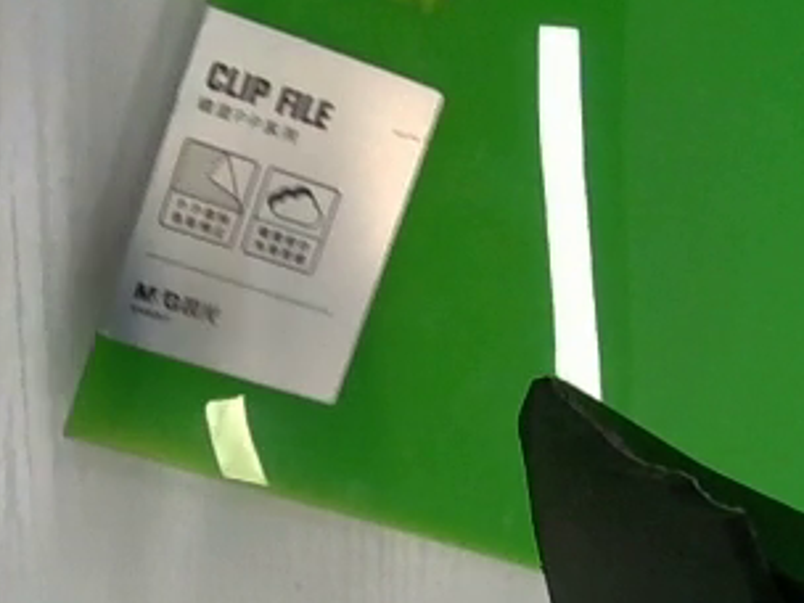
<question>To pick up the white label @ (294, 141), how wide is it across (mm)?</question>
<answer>52</answer>
